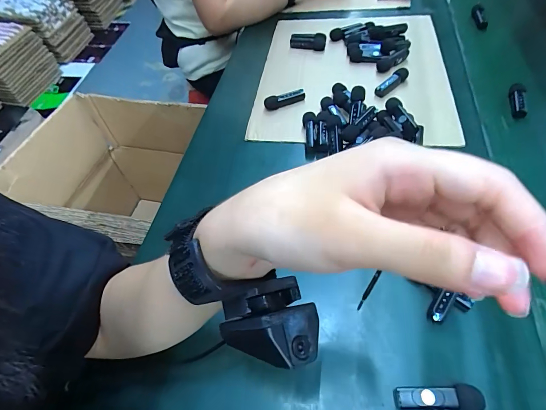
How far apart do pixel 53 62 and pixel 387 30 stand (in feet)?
7.396

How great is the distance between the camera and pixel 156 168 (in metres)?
0.871

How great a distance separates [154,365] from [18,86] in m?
2.073

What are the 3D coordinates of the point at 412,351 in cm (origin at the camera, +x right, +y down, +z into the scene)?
(12.4, 13.0, 28.0)

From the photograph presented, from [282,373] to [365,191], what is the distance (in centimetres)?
23.3

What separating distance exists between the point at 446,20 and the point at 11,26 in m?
2.293

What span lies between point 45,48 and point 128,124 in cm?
183.2

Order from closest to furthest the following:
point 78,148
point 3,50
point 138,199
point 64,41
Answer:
point 78,148
point 138,199
point 3,50
point 64,41

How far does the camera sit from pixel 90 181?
88.6cm

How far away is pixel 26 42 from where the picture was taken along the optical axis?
181.9 centimetres

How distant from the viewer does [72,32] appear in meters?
2.138

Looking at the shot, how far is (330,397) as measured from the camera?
271 millimetres

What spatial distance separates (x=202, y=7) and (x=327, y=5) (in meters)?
0.267

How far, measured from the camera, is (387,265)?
10.5 cm

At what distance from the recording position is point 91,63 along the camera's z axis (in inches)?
86.18

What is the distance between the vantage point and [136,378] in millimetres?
291

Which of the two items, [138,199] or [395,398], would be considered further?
[138,199]

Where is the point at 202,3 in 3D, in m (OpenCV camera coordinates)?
(-0.144, -0.409, 0.634)

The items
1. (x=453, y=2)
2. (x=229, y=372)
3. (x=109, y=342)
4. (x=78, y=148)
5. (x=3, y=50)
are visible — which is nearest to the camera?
(x=109, y=342)

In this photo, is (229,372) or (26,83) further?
(26,83)

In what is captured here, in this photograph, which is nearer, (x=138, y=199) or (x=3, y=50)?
(x=138, y=199)

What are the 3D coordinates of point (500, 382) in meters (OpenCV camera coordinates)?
(0.193, 0.150, 0.267)

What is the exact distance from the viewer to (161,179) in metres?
0.912
